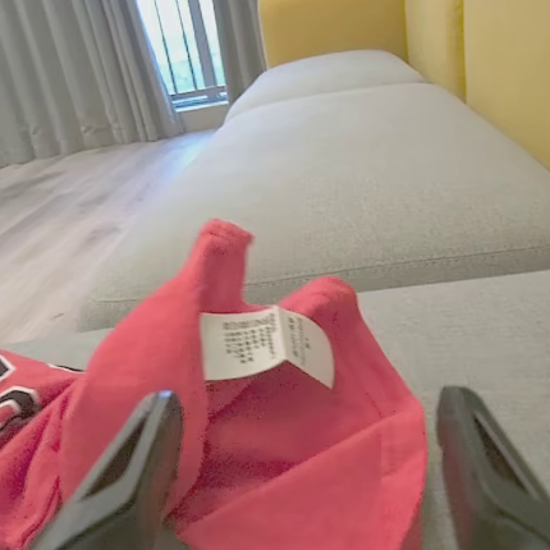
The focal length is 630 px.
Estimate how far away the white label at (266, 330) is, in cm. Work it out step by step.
Physical span: about 2.4 cm
Edges: (265, 370), (268, 309)
Apparent span = sqrt((268 - 265)^2 + (370 - 309)^2) = 61 px
Distance from the camera = focal length * physical span / apparent span = 630 * 2.4 / 61 = 24.8 cm
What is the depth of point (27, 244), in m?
2.11
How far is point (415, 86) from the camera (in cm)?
135.7
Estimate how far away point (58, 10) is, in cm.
339.0
